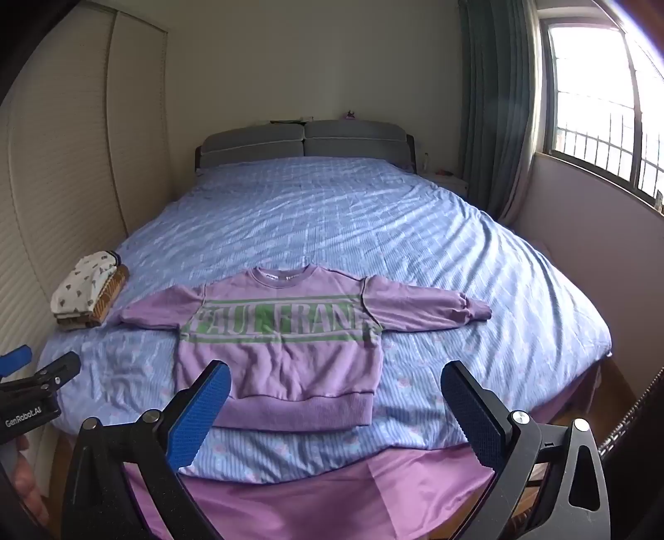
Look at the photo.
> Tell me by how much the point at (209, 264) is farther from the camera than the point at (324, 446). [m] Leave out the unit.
0.333
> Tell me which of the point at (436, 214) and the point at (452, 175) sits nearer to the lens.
point at (436, 214)
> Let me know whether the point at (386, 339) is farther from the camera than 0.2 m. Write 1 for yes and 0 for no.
1
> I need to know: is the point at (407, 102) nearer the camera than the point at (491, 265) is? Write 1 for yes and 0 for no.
0
